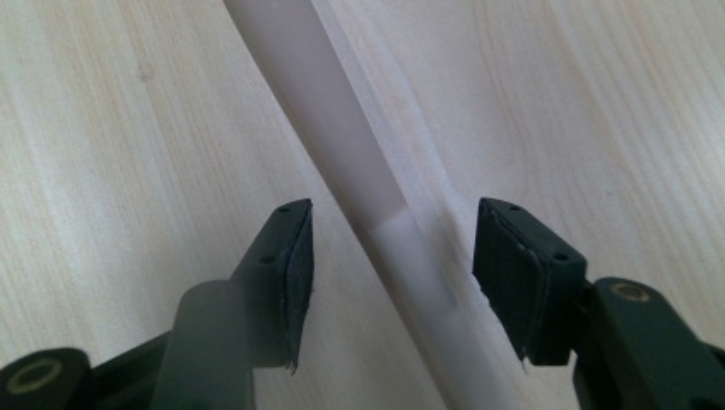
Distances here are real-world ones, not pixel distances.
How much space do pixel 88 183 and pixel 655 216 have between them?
189 millimetres

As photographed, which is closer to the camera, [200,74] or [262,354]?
[262,354]

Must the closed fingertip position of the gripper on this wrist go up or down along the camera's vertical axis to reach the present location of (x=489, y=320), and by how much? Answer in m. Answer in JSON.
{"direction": "down", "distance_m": 0.031}

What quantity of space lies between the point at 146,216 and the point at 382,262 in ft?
0.255

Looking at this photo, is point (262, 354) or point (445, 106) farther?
point (445, 106)

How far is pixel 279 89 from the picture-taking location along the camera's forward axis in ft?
0.411

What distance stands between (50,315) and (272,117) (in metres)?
0.093

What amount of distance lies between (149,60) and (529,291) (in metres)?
0.134

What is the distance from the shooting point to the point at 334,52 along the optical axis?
127 millimetres

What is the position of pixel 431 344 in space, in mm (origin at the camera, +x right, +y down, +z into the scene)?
(22, 45, 118)

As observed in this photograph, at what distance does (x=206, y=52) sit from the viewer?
12.6cm

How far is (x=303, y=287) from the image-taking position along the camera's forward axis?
85 mm

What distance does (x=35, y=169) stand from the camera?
120 millimetres

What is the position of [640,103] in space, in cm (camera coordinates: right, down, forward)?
(9.8, -3.6, 13.0)

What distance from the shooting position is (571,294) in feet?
0.225

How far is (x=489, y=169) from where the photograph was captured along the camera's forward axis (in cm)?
12.5

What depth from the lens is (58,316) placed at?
115 mm

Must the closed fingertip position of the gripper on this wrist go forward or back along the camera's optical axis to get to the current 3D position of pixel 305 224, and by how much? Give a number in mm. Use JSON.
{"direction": "back", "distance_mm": 25}

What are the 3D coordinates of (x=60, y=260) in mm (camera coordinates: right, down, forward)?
(-96, 18, 117)

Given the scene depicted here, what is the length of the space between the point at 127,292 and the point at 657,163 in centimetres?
18.2

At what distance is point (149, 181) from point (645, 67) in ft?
0.575

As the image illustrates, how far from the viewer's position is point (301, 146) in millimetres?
124

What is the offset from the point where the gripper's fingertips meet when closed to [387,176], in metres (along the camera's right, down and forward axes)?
(0.000, -0.016, 0.011)

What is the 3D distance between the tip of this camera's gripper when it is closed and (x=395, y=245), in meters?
0.011

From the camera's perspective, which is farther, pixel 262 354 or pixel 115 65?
pixel 115 65
